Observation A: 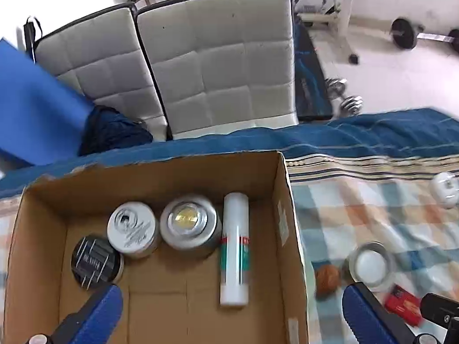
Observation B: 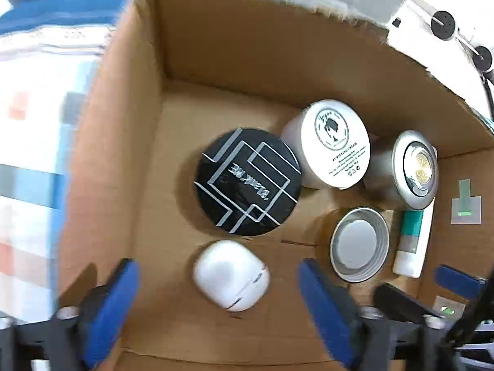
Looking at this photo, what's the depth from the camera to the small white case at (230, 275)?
I'd estimate 16.3 cm.
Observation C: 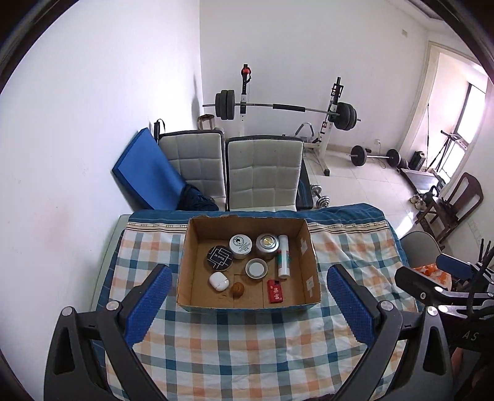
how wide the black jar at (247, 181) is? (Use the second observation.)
7.0 cm
